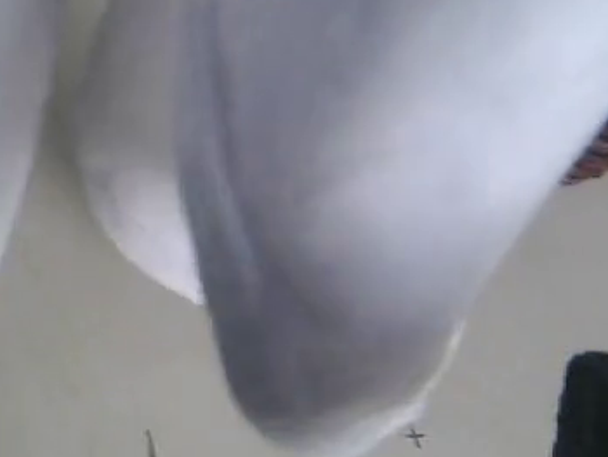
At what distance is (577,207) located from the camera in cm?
43.4

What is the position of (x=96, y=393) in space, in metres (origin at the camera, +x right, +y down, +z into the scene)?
(-0.074, 0.059, 0.309)

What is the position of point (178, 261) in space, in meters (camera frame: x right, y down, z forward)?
(-0.050, 0.013, 0.342)

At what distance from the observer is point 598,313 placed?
402 mm

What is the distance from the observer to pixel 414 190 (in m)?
0.146

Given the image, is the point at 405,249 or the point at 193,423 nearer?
the point at 405,249

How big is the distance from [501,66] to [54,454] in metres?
0.221

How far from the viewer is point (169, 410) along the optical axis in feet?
1.032

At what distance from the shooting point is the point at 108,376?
0.314m

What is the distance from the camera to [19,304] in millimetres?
317

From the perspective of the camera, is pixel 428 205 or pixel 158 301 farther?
pixel 158 301

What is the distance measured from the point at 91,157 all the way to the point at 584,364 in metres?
0.272

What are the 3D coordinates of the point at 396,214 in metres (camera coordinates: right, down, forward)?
(0.016, -0.002, 0.148)

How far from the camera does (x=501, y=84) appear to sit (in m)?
0.137

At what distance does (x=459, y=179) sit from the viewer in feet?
0.478

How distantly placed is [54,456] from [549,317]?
0.724ft

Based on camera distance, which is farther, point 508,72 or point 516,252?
point 516,252

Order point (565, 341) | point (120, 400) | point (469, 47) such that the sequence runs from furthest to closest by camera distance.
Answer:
point (565, 341), point (120, 400), point (469, 47)

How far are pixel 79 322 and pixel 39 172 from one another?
0.070m

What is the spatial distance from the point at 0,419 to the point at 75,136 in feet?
0.407

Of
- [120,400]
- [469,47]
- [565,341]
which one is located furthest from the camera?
[565,341]

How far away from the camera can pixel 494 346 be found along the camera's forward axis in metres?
0.374
